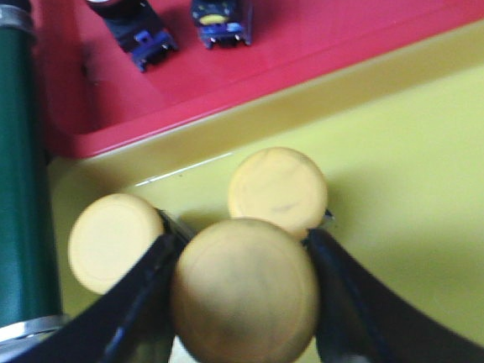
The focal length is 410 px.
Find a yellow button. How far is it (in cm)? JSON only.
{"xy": [115, 230], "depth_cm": 16.2}
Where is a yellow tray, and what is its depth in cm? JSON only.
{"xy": [404, 129], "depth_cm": 23.2}
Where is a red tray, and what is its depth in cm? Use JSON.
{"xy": [328, 14], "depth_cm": 26.4}
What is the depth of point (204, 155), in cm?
24.5
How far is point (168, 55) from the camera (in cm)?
27.6
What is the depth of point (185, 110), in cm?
22.7
